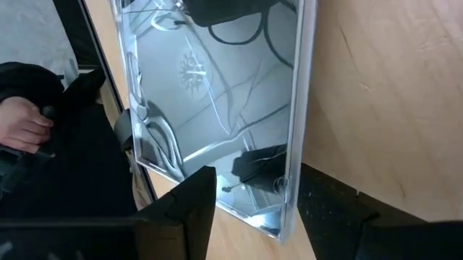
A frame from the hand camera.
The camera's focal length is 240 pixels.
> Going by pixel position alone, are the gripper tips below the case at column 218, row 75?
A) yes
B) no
A
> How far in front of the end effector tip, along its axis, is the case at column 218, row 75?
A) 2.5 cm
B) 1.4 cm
A
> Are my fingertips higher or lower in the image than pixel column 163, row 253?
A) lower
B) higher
B
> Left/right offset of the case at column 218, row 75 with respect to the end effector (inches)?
Left: 0.7 in.
